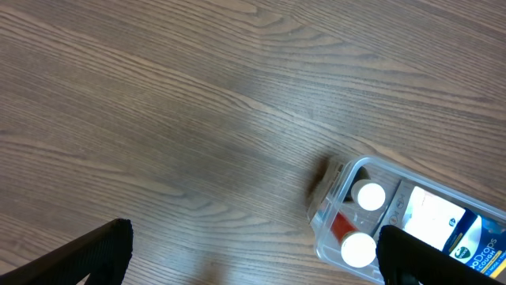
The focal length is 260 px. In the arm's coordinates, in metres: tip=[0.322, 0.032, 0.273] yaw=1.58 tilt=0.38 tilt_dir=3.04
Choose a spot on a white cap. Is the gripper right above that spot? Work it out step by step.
White cap: pixel (359, 245)
Going straight down, the gripper lands at: (244, 152)
Gap right in the image ≈ 0.109 m
Gap up in the image ≈ -0.073 m
Image right, in the arm's axes = (cos(yaw), sin(yaw)) = (cos(1.58), sin(1.58)) = (-0.009, 1.000)
Image up, in the arm's axes = (-sin(yaw), cos(yaw)) = (-1.000, -0.009)
Move = gap right × image right + gap up × image up = 0.109 × (-0.009, 1.000) + (-0.073) × (-1.000, -0.009) = (0.072, 0.110) m
New position = tip + move = (0.322, 0.032) + (0.072, 0.110) = (0.394, 0.142) m
Distance to move = √(0.072² + 0.110²) = 0.131 m
Lined up (within 0.02 m)? 0.131 ≥ 0.02, so no
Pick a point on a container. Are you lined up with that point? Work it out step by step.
Container: pixel (329, 199)
Going straight down, the gripper lands at: (244, 152)
Gap right in the image ≈ 0.098 m
Gap up in the image ≈ -0.045 m
Image right, in the arm's axes = (cos(yaw), sin(yaw)) = (cos(1.58), sin(1.58)) = (-0.009, 1.000)
Image up, in the arm's axes = (-sin(yaw), cos(yaw)) = (-1.000, -0.009)
Move = gap right × image right + gap up × image up = 0.098 × (-0.009, 1.000) + (-0.045) × (-1.000, -0.009) = (0.044, 0.098) m
New position = tip + move = (0.322, 0.032) + (0.044, 0.098) = (0.366, 0.130) m
Distance to move = √(0.044² + 0.098²) = 0.107 m
Lined up (within 0.02 m)? 0.107 ≥ 0.02, so no
